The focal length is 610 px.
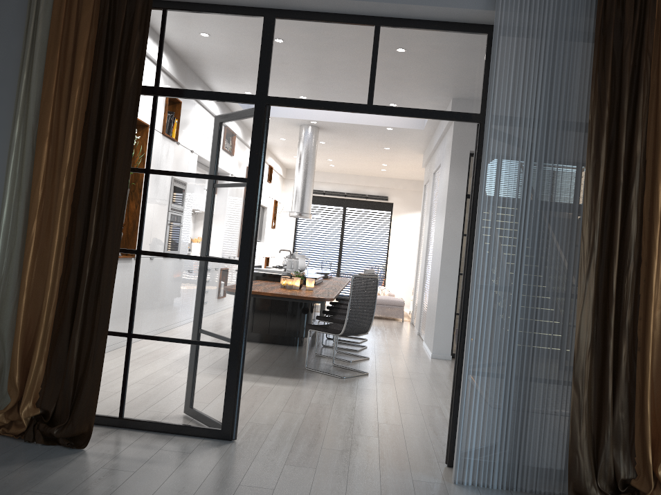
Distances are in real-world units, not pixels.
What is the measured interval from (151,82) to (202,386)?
194cm

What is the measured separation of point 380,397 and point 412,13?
127 inches

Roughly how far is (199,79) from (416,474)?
2.72 m

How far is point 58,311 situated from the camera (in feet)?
11.7

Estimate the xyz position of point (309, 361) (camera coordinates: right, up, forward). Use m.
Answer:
(-0.23, -1.25, 6.74)

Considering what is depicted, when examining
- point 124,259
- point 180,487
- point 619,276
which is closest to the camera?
point 180,487

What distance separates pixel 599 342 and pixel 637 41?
1693 mm

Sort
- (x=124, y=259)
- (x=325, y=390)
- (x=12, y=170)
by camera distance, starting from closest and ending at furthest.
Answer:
(x=12, y=170) → (x=124, y=259) → (x=325, y=390)

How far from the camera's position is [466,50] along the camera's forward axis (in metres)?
3.75

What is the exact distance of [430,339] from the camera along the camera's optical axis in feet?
26.8

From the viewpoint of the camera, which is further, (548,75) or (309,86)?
(309,86)

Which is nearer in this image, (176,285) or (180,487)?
(180,487)

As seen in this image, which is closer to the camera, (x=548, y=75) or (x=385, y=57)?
(x=548, y=75)

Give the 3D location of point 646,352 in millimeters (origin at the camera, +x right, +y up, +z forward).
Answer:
(1688, -560, 3279)

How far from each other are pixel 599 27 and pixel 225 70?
2.20 metres

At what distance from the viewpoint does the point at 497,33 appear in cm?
348

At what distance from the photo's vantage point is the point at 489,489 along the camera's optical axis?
341cm

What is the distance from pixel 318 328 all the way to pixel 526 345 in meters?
3.07

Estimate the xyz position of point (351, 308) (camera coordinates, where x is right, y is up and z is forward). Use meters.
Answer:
(0.21, -0.60, 6.06)

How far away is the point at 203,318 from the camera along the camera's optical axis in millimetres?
3829

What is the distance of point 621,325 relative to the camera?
3327 mm

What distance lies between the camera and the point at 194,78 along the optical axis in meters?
3.86

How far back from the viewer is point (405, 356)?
779 cm
